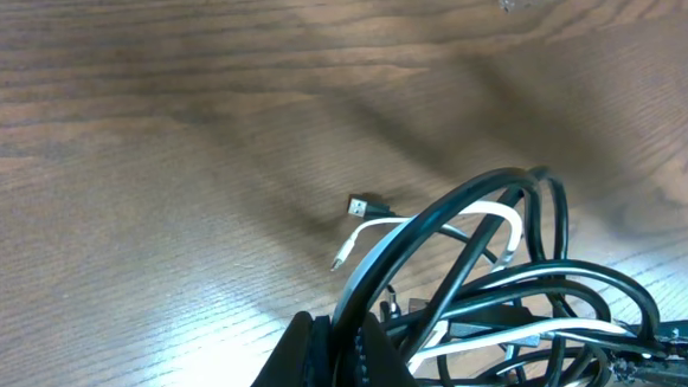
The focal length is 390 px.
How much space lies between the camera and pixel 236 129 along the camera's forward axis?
272 millimetres

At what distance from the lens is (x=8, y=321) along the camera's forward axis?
21.9cm

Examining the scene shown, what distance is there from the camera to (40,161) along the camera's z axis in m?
0.230

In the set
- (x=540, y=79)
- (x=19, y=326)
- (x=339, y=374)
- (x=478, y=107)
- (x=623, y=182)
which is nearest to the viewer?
(x=339, y=374)

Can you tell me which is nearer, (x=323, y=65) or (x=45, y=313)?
(x=45, y=313)

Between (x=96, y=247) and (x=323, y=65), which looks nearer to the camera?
(x=96, y=247)

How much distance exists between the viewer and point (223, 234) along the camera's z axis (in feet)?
0.867

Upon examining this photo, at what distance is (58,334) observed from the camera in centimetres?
22.7

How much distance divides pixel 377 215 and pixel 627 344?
0.186 meters

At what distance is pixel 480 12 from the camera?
35.5 cm

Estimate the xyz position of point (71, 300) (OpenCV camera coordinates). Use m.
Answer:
(-0.168, 0.066, 0.230)

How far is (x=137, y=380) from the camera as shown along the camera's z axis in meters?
0.239

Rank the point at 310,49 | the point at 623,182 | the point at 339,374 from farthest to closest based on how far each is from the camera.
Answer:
the point at 623,182 → the point at 310,49 → the point at 339,374

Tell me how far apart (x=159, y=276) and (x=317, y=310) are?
11.3 cm

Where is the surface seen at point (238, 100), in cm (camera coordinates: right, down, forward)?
(-7.6, -6.7, 27.4)

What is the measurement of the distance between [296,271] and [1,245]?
180 mm

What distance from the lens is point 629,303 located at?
395mm

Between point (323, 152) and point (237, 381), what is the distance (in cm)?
17.5

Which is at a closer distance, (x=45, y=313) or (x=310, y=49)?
(x=45, y=313)

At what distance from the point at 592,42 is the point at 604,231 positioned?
196 millimetres

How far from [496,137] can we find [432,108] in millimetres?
70

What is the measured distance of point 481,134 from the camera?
13.61 inches

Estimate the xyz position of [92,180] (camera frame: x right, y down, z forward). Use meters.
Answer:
(-0.159, -0.008, 0.239)
